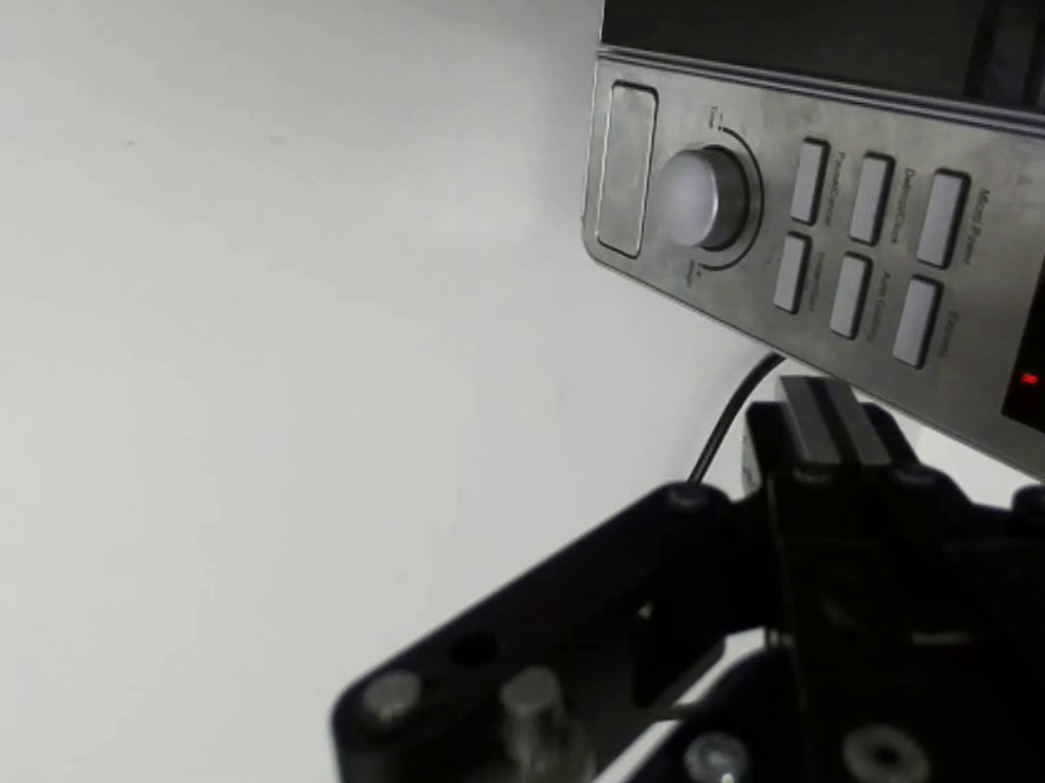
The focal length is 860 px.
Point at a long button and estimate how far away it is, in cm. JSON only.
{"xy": [945, 201], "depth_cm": 20.9}
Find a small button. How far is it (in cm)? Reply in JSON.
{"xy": [794, 251], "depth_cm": 24.8}
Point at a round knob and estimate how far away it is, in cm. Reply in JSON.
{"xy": [700, 185], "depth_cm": 26.2}
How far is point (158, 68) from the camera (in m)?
0.244
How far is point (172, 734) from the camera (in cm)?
31.7
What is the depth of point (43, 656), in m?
0.280
